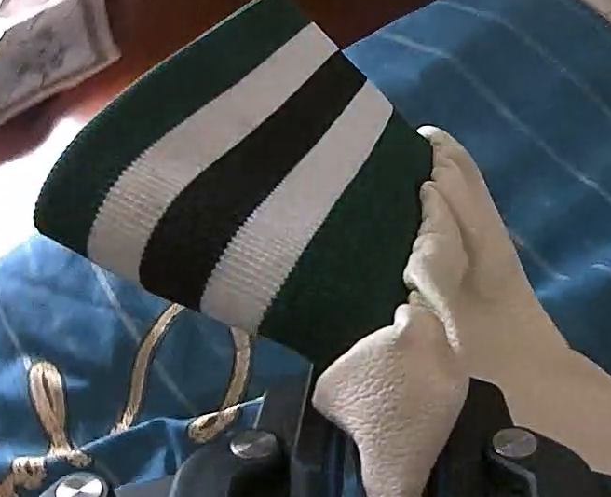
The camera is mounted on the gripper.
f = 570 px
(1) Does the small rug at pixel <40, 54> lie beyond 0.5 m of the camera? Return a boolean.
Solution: true
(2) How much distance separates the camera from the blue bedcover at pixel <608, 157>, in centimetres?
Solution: Its depth is about 34.2 cm.
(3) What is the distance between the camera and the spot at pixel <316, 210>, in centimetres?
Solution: 10.2 cm or so.
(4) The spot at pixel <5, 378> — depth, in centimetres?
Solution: Approximately 29.6 cm.
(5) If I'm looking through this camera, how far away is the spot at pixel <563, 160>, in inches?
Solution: Maybe 13.5 in.
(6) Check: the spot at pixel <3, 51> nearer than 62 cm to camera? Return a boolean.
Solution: false
